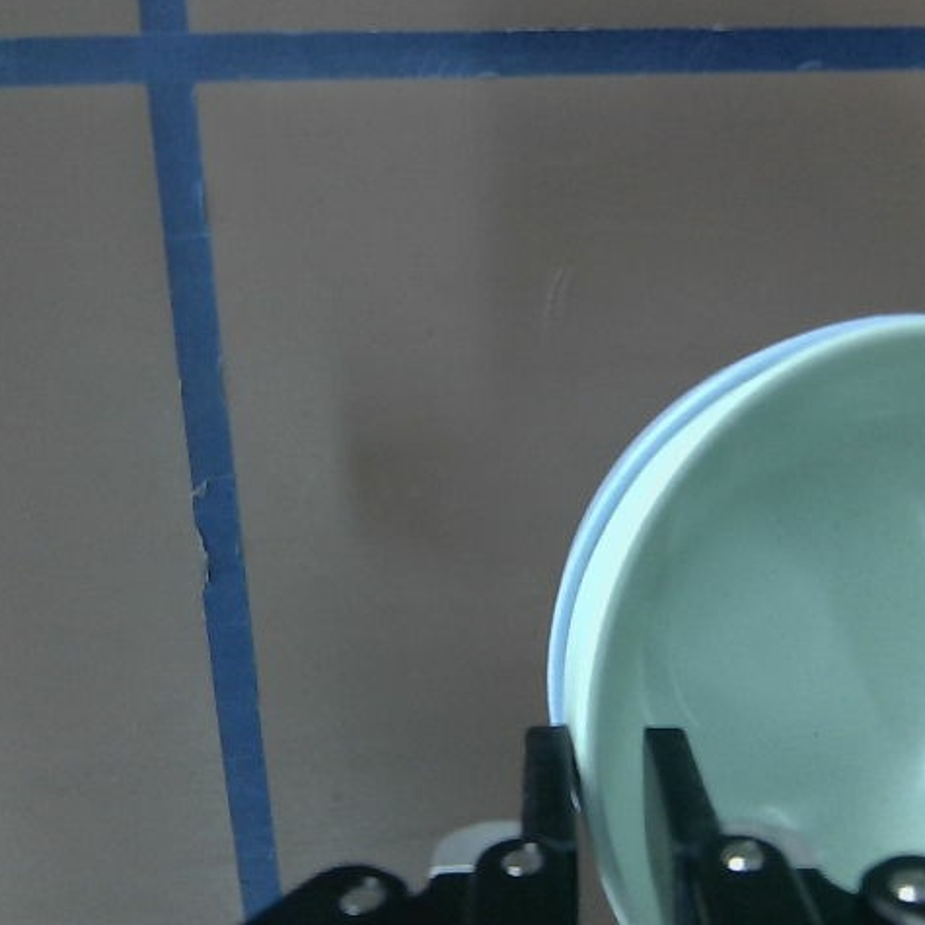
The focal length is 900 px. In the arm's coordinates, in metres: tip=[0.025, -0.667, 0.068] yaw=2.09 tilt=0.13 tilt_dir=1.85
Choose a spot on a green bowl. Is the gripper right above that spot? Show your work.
Green bowl: at (875, 579)
Where the gripper would land: (606, 785)
Offset right in the image: about 0.077 m
Offset up in the image: about 0.018 m
Image right, in the arm's axes = (cos(yaw), sin(yaw)) = (cos(2.09), sin(2.09)) = (-0.496, 0.868)
Image up, in the arm's axes = (-sin(yaw), cos(yaw)) = (-0.868, -0.496)
Move = offset right * image right + offset up * image up = 0.077 * (-0.496, 0.868) + 0.018 * (-0.868, -0.496) = (-0.054, 0.058) m
Goal = tip + move = (0.025, -0.667) + (-0.054, 0.058) = (-0.029, -0.609) m
Length of the move = sqrt((-0.054)^2 + 0.058^2) = 0.079 m
Lined up (within 0.02 m)? 0.079 >= 0.02, so no
